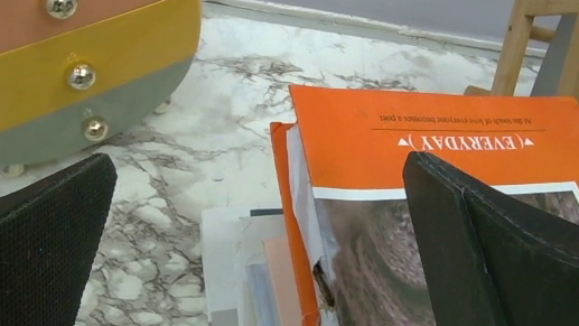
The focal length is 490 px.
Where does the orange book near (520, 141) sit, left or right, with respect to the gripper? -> Right
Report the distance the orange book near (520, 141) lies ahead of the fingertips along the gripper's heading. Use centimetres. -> 6.0 cm
